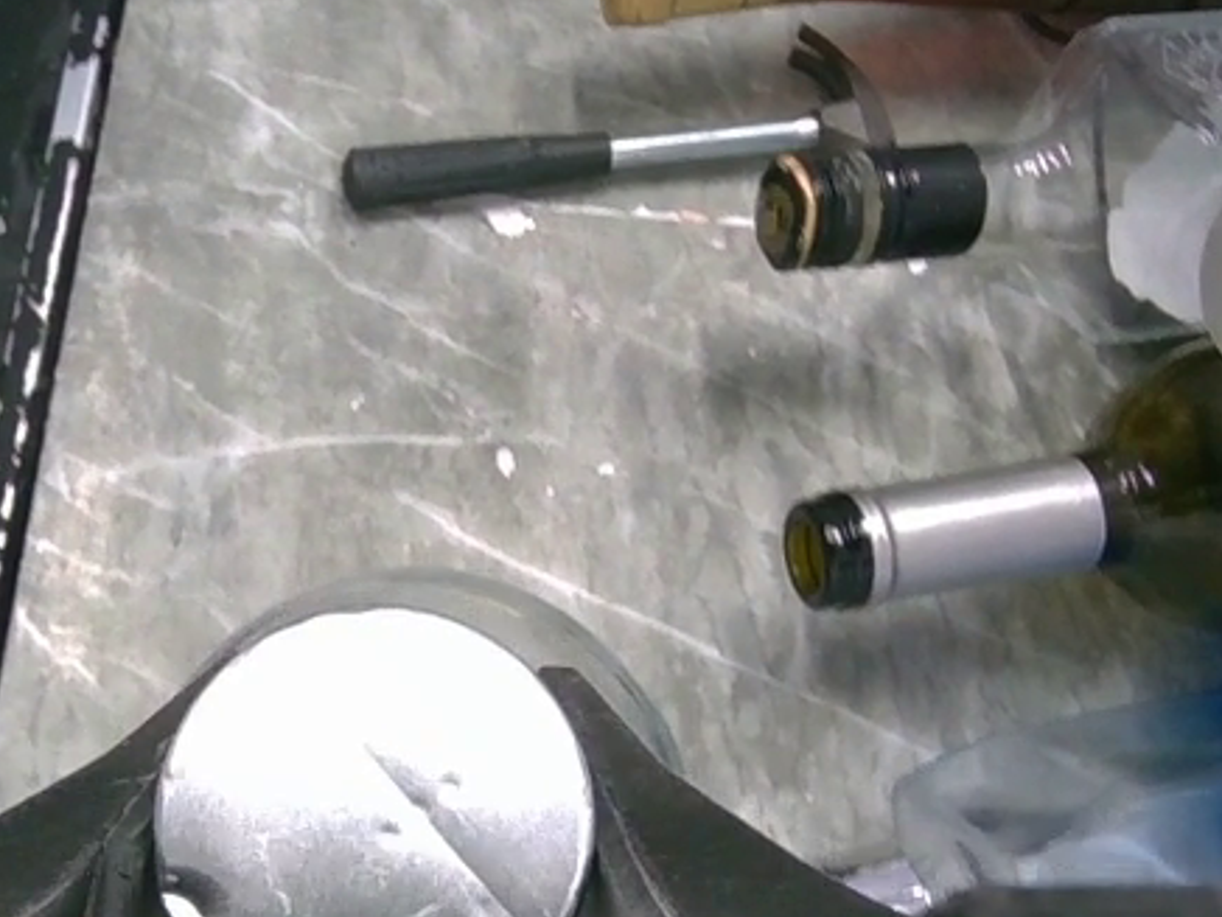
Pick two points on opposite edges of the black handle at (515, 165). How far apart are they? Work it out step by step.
True size ≈ 8.1 cm
Edge pixels: (342, 180), (610, 157)
Size in the image = √((610 − 342)² + (180 − 157)²) = 269 px
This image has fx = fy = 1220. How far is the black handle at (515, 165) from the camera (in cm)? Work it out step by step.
Depth = focal length × true size / size in the image = 1220 × 8.1 / 269 = 36.7 cm
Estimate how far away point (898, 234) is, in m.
0.299
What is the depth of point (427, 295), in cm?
36.5
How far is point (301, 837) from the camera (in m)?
0.098
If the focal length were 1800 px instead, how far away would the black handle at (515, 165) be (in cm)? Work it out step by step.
Depth = focal length × true size / size in the image = 1800 × 8.1 / 269 = 54.2 cm
